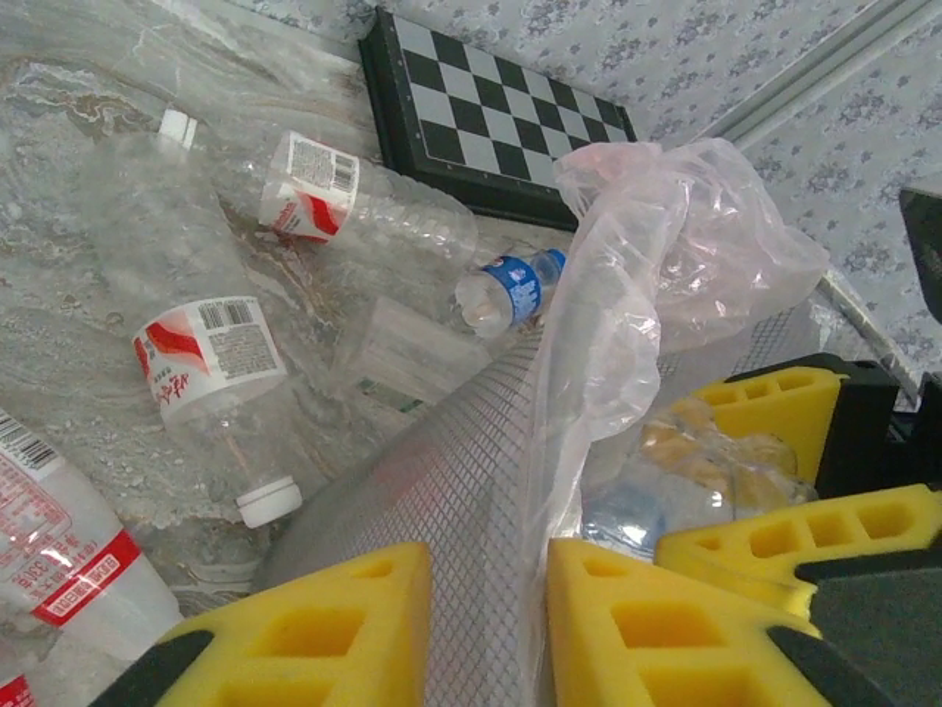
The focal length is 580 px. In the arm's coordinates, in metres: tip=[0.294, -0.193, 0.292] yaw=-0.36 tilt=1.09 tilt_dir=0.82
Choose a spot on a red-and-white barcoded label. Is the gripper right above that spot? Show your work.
Red-and-white barcoded label: at (119, 553)
Going straight down, the gripper lands at: (167, 642)
Offset right in the picture ~ -0.035 m
Offset up in the picture ~ 0.034 m
Picture right, in the arm's axes = (cos(yaw), sin(yaw)) = (cos(-0.36), sin(-0.36)) = (0.936, -0.352)
Picture up, in the arm's axes = (-sin(yaw), cos(yaw)) = (0.352, 0.936)
Move = offset right * picture right + offset up * picture up = -0.035 * (0.936, -0.352) + 0.034 * (0.352, 0.936) = (-0.021, 0.044) m
New position = tip + move = (0.294, -0.193) + (-0.021, 0.044) = (0.273, -0.149) m
Distance to move = sqrt((-0.021)**2 + 0.044**2) = 0.049 m
Lined up (within 0.02 m)? 0.049 >= 0.02, so no
